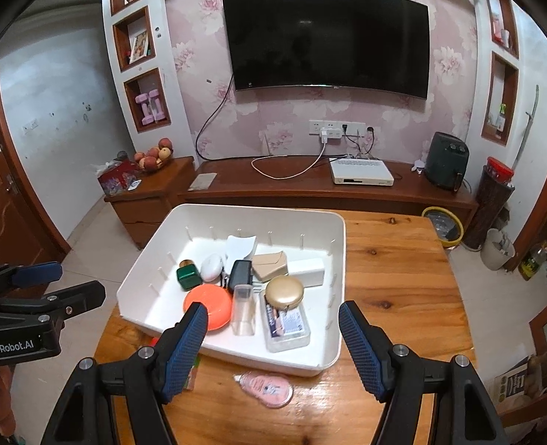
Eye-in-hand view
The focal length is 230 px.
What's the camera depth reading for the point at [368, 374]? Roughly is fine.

68 mm

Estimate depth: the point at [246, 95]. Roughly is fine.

1164 mm

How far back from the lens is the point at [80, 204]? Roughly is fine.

1716 mm

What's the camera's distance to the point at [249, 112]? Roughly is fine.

1234 mm

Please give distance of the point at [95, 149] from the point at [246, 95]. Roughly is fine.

1872 mm

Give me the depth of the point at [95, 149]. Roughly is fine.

1825 mm

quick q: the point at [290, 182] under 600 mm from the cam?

no

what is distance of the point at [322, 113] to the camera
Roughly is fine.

1184 mm

